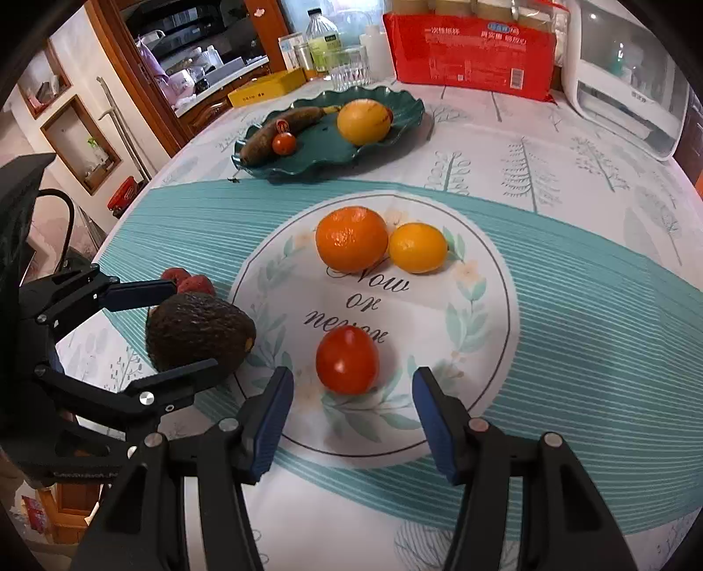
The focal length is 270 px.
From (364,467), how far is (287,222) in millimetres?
196

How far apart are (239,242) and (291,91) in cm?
49.5

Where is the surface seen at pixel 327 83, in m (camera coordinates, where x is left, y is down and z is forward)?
(0.056, -0.487, 0.449)

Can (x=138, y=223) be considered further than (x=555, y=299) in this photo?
Yes

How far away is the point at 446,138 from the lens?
245mm

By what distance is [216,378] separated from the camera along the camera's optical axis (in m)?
0.129

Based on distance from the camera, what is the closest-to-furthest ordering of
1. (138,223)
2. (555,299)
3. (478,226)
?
(555,299), (478,226), (138,223)

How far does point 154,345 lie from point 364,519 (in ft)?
0.496

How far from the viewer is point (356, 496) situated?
11.6cm

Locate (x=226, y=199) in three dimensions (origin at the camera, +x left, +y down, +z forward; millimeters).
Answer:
(145, -118, 269)

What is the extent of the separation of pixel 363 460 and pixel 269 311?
116 mm

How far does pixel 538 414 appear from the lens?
0.114m

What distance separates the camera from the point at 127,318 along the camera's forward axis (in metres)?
0.222

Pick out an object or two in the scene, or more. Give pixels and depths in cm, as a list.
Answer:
- small yellow citrus (417,247): 15.2 cm
- red tomato (346,358): 12.8 cm

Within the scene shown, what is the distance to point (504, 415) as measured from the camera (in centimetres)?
11.9

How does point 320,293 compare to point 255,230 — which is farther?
point 255,230

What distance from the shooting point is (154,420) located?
8.6 cm

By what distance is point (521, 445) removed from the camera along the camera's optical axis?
0.062 m
